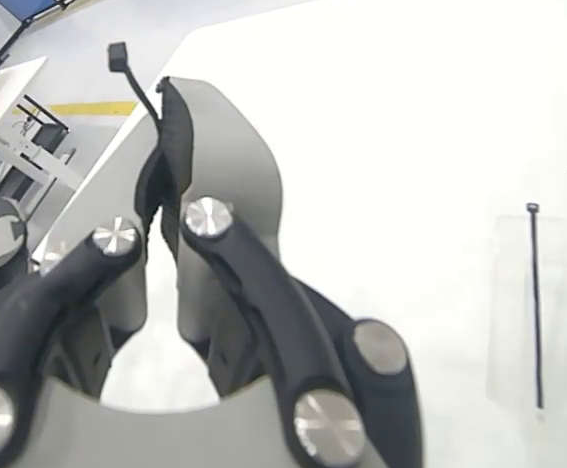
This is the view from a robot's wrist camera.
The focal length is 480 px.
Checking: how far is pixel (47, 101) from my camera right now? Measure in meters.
Approx. 2.638 meters
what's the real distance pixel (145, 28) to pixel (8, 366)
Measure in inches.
Approx. 106.5 inches
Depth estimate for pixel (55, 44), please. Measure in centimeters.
Approx. 325.1 centimeters
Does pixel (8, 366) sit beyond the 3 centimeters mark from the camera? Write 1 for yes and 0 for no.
1
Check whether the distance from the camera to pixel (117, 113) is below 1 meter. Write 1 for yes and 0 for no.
0
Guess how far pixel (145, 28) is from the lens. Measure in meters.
Approx. 2.366 meters
